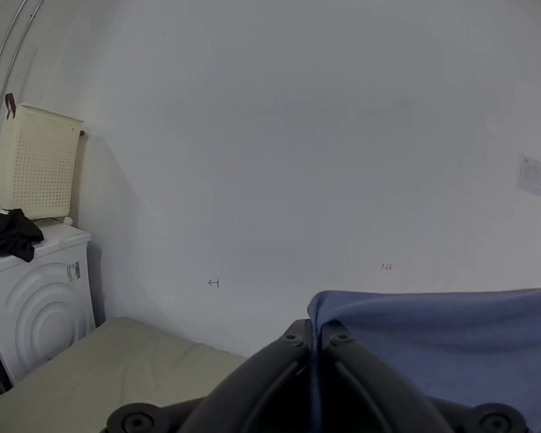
the point at <206, 156> distance to camera - 93.2 centimeters
the point at <235, 229> ↔ the point at <527, 214> distance - 128.5 centimeters
measured distance the point at <290, 199> to the point at <503, 163> - 92.4 centimeters
the point at <290, 199> depth (from camera) - 89.1 centimeters
est. distance the point at <366, 260> to the point at <206, 156> - 71.6 centimeters
the point at <235, 229> depth (from camera) - 93.7 centimeters
distance camera to the point at <316, 228> - 88.4 centimeters
lens-to-point at <503, 163> distance - 72.2 centimeters
